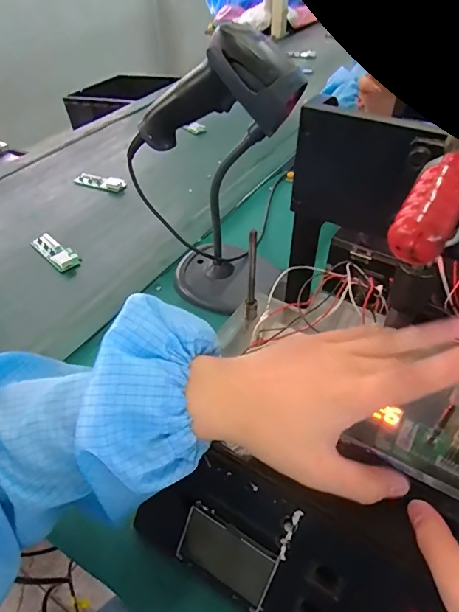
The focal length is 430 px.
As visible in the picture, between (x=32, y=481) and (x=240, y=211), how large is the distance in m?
0.54

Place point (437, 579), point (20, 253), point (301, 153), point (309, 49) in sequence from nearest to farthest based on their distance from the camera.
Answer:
point (437, 579) → point (301, 153) → point (20, 253) → point (309, 49)

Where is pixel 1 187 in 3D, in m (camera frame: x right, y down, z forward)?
(-0.418, -0.217, 0.796)

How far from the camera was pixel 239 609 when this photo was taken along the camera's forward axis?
1.041 feet

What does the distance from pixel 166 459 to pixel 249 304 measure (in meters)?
0.16

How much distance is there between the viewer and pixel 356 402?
9.27 inches

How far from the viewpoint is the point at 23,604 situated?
0.76m

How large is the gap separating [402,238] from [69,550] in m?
0.34

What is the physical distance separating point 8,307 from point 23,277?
1.79 inches

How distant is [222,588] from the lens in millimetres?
323

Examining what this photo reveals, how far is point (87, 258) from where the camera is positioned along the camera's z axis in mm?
629

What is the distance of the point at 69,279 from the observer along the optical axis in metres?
0.60

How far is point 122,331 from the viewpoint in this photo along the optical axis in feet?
0.82

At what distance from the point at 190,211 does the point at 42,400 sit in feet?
1.66

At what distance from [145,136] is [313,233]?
0.23 metres

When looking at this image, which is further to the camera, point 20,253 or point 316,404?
point 20,253

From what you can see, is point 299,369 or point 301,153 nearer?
point 299,369

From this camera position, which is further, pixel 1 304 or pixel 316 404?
pixel 1 304

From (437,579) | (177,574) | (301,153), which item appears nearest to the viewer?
(437,579)

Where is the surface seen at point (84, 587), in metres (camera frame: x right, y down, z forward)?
(-0.323, 0.628, 0.967)

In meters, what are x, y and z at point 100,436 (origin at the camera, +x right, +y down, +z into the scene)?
(-0.068, 0.069, 0.230)

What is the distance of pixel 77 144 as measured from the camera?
3.059 feet

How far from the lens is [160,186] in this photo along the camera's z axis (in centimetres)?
76.3
